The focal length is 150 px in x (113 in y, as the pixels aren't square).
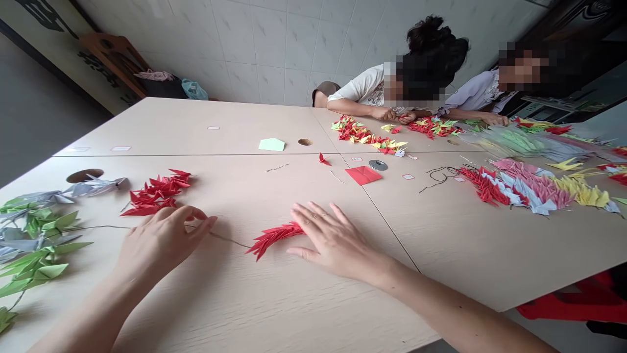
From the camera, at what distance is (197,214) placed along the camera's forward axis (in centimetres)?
26.9

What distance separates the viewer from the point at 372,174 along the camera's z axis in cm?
45.8

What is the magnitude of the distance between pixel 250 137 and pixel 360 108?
60.7 cm

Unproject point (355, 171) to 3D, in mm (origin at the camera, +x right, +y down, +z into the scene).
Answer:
(141, -24, 461)

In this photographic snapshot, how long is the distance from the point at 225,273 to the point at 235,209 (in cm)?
13.7

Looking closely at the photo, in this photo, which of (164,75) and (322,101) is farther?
(164,75)

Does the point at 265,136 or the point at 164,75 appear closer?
the point at 265,136

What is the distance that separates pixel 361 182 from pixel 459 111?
118.7 cm

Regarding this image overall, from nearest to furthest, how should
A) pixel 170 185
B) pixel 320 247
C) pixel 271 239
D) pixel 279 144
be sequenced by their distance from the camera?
pixel 320 247, pixel 271 239, pixel 170 185, pixel 279 144

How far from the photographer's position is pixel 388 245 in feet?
0.98

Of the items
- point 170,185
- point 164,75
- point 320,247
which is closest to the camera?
point 320,247

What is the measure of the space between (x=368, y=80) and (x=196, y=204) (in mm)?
967

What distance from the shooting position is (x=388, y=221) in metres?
0.34

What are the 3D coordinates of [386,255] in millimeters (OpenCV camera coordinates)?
(108, 143, 212)

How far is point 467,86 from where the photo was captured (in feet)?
3.06

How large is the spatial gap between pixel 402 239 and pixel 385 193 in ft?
0.49

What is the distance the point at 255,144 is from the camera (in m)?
0.50

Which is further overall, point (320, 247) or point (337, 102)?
point (337, 102)

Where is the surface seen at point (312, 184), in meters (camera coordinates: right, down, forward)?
(0.011, 0.024, 0.396)

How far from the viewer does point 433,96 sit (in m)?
0.56

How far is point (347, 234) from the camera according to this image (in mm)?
232

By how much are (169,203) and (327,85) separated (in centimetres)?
99.6

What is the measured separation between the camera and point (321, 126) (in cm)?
67.5
